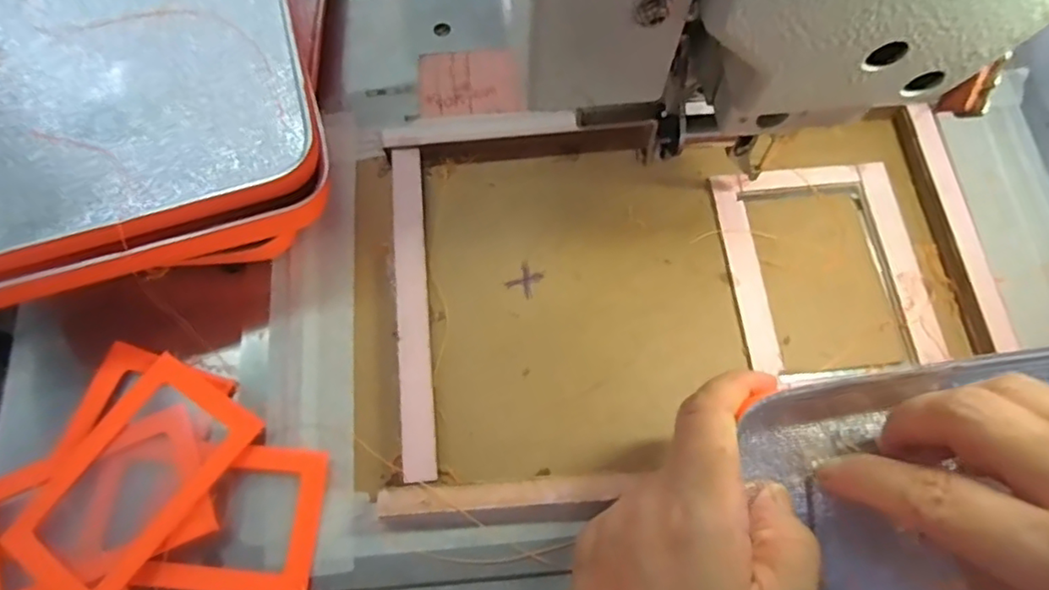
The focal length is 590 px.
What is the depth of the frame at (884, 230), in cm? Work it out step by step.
Edges: (393, 320), (997, 281)
Actual size ~ 29.5 cm
Size in pixels = sqrt((997 - 393)**2 + (320 - 281)**2) = 605 px
Distance = focal length * actual size / size in pixels = 590 * 29.5 / 605 = 28.8 cm
